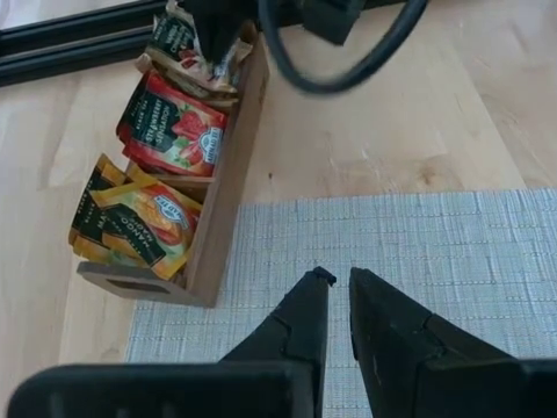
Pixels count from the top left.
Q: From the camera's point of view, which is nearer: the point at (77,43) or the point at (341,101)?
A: The point at (341,101)
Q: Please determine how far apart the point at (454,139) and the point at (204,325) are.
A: 25.2 centimeters
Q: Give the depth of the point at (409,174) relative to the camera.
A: 30.5 centimeters
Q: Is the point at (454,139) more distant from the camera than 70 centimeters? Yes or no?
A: No
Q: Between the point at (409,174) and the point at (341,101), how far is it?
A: 10.0 centimeters
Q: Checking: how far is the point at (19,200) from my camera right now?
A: 35.7 centimeters
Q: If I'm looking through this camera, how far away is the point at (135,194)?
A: 25.3 centimeters
